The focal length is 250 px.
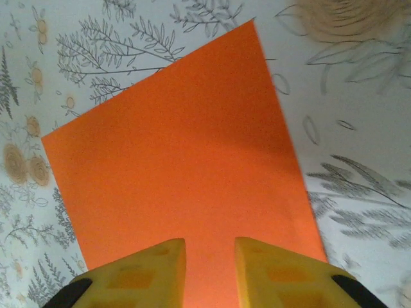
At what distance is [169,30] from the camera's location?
0.133m

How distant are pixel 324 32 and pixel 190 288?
0.163 m

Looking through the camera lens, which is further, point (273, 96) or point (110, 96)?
point (110, 96)

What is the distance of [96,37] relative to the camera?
15.9cm

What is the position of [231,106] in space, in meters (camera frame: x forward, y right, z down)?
(0.126, 0.012, -0.024)

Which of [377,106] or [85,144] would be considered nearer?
[377,106]

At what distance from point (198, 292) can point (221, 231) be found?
0.169ft

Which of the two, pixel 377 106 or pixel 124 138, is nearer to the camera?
pixel 377 106

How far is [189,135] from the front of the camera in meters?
0.141

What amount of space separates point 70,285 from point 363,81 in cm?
11.9

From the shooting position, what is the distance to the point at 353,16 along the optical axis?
0.313 ft

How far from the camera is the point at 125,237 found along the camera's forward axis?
0.184 m

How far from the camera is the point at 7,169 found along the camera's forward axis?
0.248 m

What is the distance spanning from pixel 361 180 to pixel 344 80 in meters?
0.043

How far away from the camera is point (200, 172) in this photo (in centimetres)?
14.2

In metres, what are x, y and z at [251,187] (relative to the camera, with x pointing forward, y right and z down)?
(0.130, 0.023, 0.017)

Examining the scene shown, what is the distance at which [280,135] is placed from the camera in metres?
0.117
